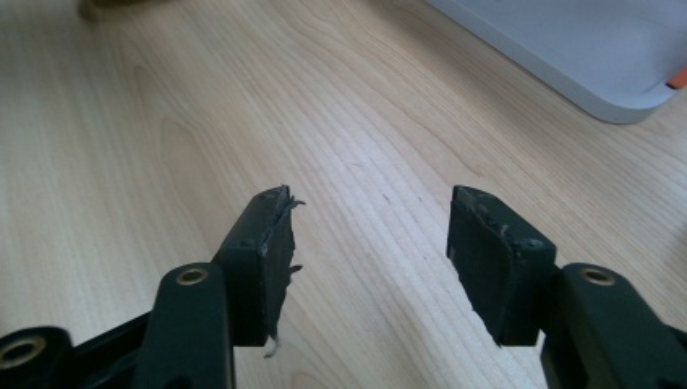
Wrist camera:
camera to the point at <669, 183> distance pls 17.3 cm
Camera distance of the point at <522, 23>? 21.7 cm
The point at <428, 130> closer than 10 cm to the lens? no
